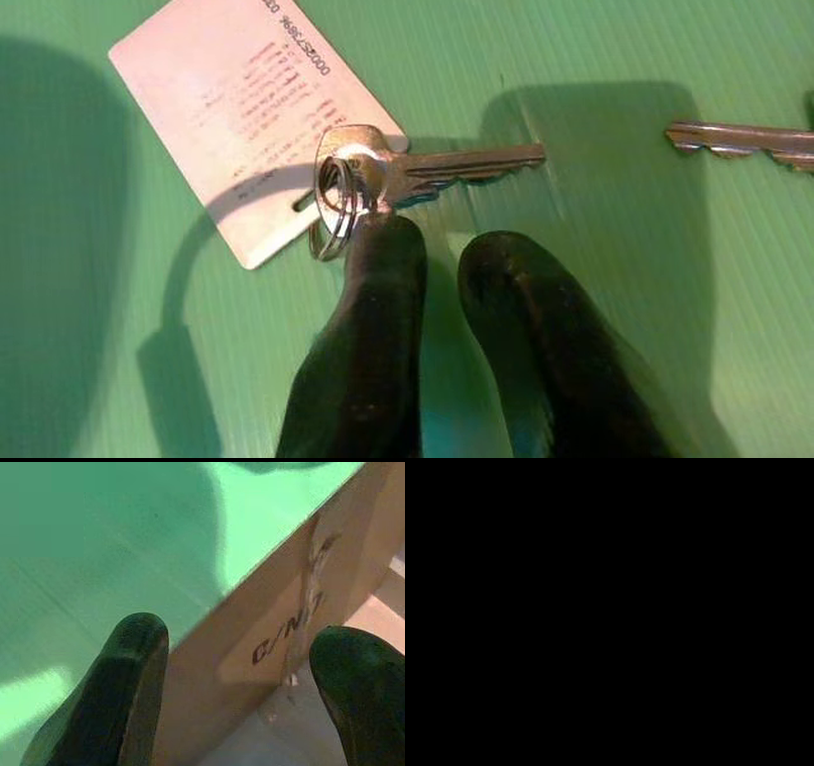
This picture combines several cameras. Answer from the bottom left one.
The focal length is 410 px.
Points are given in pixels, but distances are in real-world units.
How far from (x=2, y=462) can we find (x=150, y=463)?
8.2 centimetres

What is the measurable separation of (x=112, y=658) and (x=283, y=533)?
137 millimetres

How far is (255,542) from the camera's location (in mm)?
192

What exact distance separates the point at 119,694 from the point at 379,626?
749mm

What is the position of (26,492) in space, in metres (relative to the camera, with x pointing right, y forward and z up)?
(-0.090, 0.212, 0.062)

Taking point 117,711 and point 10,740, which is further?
point 10,740

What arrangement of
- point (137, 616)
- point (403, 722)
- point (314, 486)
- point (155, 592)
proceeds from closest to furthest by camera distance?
point (403, 722)
point (137, 616)
point (155, 592)
point (314, 486)

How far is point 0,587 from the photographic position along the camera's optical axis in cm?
18.6

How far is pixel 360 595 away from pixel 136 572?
1.893ft

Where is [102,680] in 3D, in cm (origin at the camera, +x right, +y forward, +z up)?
(-1.7, 7.3, -1.2)

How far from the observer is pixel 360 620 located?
74.6 centimetres

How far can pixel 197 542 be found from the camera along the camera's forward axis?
19.0 centimetres

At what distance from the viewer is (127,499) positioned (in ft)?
0.668

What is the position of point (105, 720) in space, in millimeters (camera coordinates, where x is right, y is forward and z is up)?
(-15, 65, -17)

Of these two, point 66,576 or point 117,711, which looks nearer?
point 117,711

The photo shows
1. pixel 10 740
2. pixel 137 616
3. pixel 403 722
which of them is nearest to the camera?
pixel 403 722

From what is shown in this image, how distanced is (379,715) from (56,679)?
0.128m

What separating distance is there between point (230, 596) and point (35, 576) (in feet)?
0.293

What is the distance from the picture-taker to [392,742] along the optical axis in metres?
0.065

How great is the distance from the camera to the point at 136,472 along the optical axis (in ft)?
0.693

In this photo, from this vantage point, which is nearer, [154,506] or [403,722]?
[403,722]

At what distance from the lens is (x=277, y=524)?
0.197 meters

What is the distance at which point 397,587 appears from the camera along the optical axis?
693 mm
